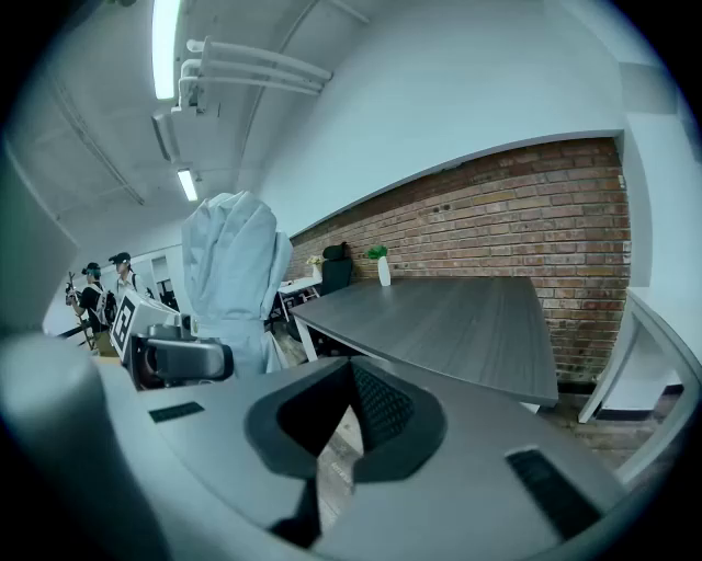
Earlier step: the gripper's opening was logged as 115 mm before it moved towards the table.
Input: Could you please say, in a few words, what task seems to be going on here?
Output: Possibly handling pale blue fabric
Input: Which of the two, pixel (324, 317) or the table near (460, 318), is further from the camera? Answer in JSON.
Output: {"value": "pixel (324, 317)"}
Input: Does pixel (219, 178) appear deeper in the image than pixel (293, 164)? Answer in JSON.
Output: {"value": true}
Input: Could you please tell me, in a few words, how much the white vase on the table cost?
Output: Can't tell its price from the photo
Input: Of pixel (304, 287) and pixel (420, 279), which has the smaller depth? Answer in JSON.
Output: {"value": "pixel (420, 279)"}
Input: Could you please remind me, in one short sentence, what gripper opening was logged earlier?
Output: The gripper opening was logged as 115 mm.
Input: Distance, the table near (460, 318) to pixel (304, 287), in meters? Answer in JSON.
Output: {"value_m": 1.68}
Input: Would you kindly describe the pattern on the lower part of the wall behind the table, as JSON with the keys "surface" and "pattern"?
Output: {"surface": "wall", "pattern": "rows of reddish-brown bricks with pale mortar lines"}
